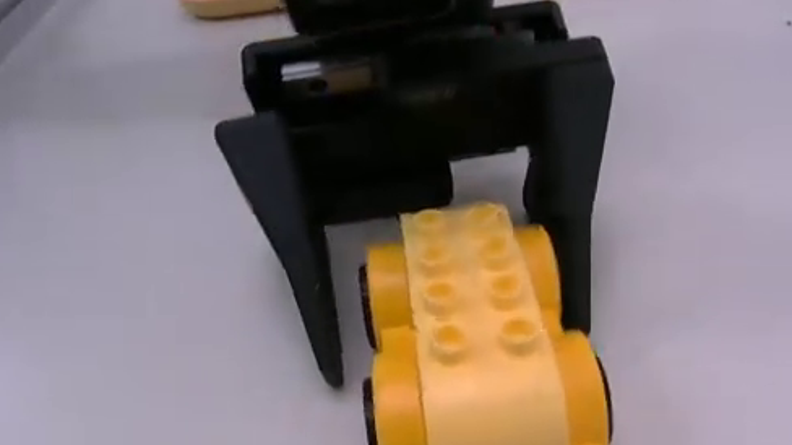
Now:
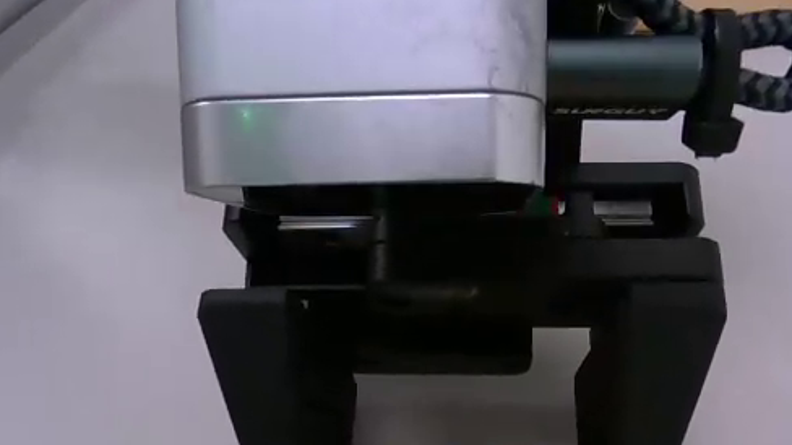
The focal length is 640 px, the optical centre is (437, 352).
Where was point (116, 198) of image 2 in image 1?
[132, 143]
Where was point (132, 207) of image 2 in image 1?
[148, 147]
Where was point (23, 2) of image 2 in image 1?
[2, 4]
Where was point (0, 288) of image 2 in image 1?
[54, 213]
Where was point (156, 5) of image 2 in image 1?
[120, 0]
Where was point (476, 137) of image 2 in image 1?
out of view
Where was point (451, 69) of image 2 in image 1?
out of view
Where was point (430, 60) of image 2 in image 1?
out of view
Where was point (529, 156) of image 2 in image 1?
out of view
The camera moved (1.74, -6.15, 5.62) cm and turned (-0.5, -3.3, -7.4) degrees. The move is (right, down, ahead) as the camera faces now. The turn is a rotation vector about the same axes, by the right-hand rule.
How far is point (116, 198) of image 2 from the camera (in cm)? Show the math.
In image 1: (132, 143)
Lens distortion: small
With the camera's turn undone = (132, 143) rotated by (0.5, 3.3, 7.4) degrees = (204, 107)
Parallax in y = 107 - 198 = -91 px
Pixels from centre = 107 - 352 = -245 px
Depth = (focal length * move down - pixels from centre * move ahead) / parallax = (640 * (-6.15) - (-245) * 5.62) / (-91) = (-3936 - (-1376.9)) / (-91) = -2559.1 / (-91) = 28.1 cm
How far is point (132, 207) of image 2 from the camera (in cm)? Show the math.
In image 1: (148, 147)
Lens distortion: small
With the camera's turn undone = (148, 147) rotated by (0.5, 3.3, 7.4) degrees = (219, 113)
Parallax in y = 113 - 207 = -94 px
Pixels from centre = 113 - 352 = -239 px
Depth = (focal length * move down - pixels from centre * move ahead) / parallax = (640 * (-6.15) - (-239) * 5.62) / (-94) = (-3936 - (-1343.18)) / (-94) = -2592.82 / (-94) = 27.6 cm
